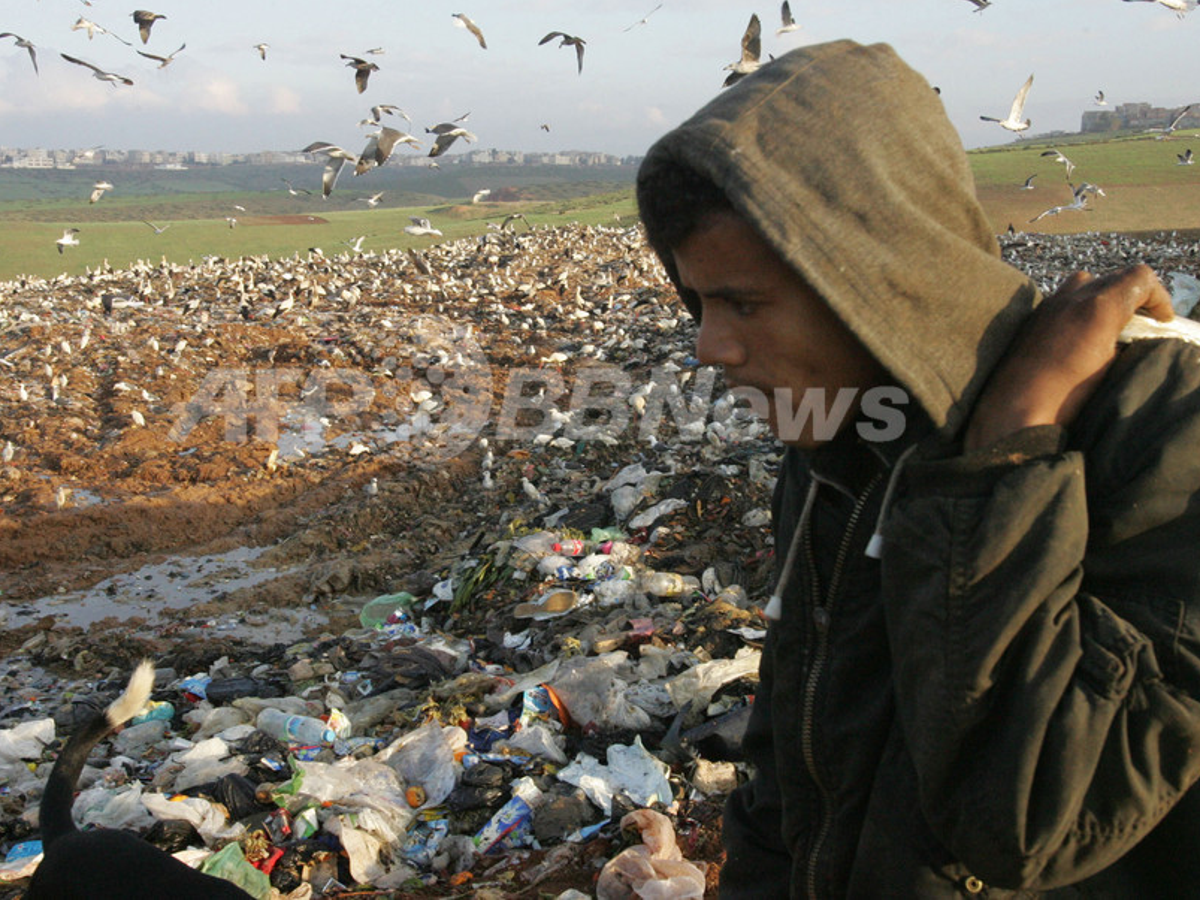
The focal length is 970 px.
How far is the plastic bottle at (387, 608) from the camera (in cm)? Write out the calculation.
Opposite edges: (359, 615), (415, 600)
True span ~ 33.9 cm
Span in pixels = sqrt((415 - 359)**2 + (615 - 600)**2) = 58 px
Distance from the camera = focal length * true span / span in pixels = 970 * 33.9 / 58 = 566.9 cm
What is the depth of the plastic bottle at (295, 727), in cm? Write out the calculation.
Opposite edges: (255, 719), (336, 738)
True span ~ 33.2 cm
Span in pixels = sqrt((336 - 255)**2 + (738 - 719)**2) = 83 px
Distance from the camera = focal length * true span / span in pixels = 970 * 33.2 / 83 = 388.0 cm
